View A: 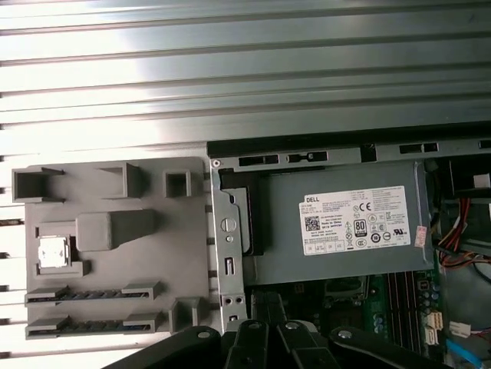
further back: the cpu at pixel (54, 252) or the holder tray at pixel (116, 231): The cpu.
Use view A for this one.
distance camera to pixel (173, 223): 0.367 m.
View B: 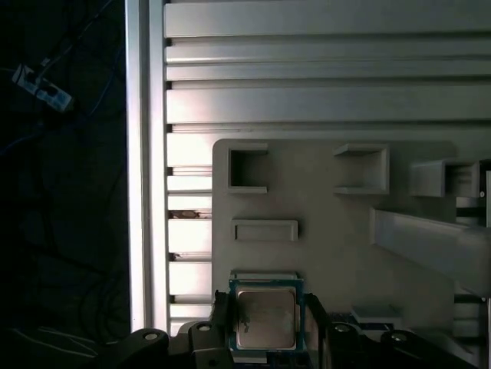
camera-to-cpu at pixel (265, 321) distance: 0.150 m.
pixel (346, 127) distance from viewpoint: 0.276 m.
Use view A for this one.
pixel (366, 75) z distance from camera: 0.384 m.
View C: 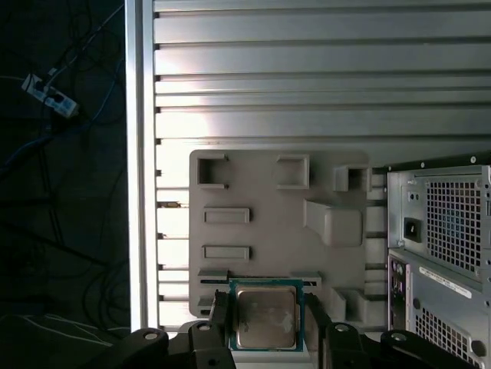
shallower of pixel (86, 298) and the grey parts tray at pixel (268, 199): The grey parts tray at pixel (268, 199).
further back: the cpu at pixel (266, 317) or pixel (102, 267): Pixel (102, 267).
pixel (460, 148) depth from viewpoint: 0.372 m.
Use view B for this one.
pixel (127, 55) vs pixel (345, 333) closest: Pixel (345, 333).
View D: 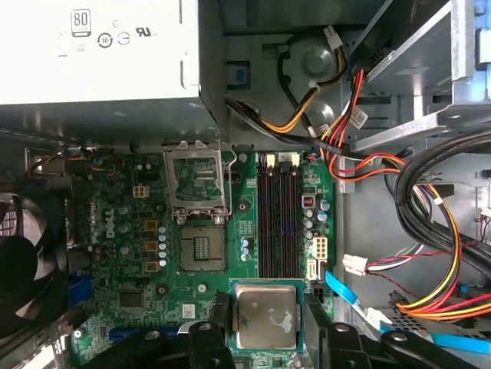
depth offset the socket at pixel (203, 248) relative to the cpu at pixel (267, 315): 0.123 m.
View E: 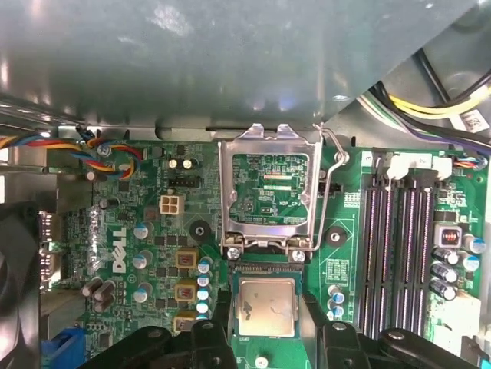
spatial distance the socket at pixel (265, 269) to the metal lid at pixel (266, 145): 0.069 m.
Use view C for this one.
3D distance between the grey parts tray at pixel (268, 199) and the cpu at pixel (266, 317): 0.229 m.
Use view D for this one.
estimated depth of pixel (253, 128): 0.280 m.
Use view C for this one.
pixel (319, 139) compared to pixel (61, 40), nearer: Pixel (319, 139).
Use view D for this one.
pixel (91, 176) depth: 0.264 m.
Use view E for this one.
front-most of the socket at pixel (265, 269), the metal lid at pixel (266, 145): The metal lid.
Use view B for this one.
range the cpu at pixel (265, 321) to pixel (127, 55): 0.258 m.
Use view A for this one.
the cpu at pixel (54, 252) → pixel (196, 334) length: 0.323 m.
